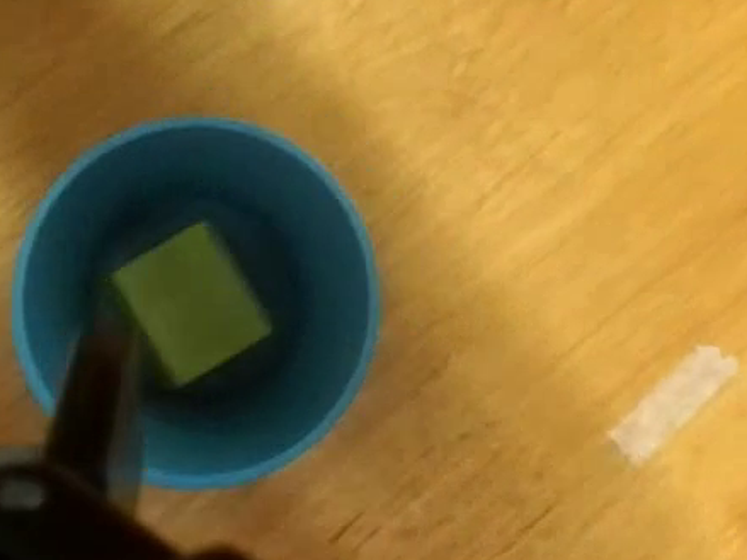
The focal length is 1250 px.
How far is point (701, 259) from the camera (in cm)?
34.4
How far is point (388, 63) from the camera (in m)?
0.34
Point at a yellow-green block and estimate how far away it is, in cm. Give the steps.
Pixel: (184, 290)
Edges: (157, 245), (224, 361)
Size in the image = √((224 − 157)² + (361 − 245)²) = 134 px
Actual size ≈ 3.1 cm
Distance = focal length × actual size / size in the image = 1250 × 3.1 / 134 = 28.9 cm
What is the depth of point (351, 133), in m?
0.34
